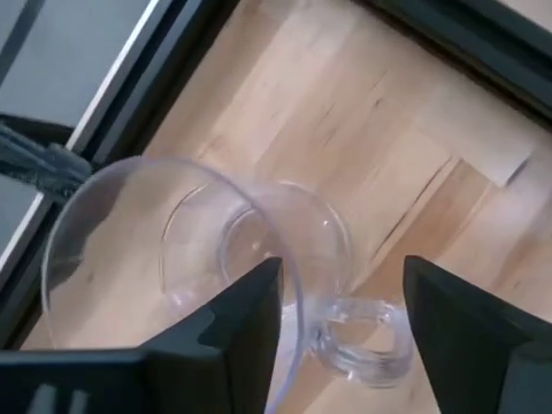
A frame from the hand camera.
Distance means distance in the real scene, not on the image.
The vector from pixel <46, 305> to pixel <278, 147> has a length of 15.6 centimetres.
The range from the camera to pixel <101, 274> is 21.1 centimetres.
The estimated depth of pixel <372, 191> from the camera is 15.6 centimetres.
